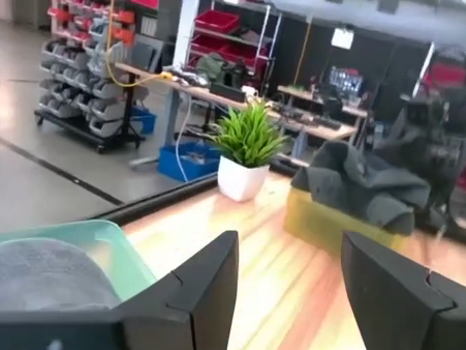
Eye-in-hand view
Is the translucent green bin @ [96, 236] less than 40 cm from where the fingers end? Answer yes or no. Yes.
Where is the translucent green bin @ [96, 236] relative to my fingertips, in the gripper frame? Left: 16.5 cm, down: 9.3 cm, forward: 18.2 cm.
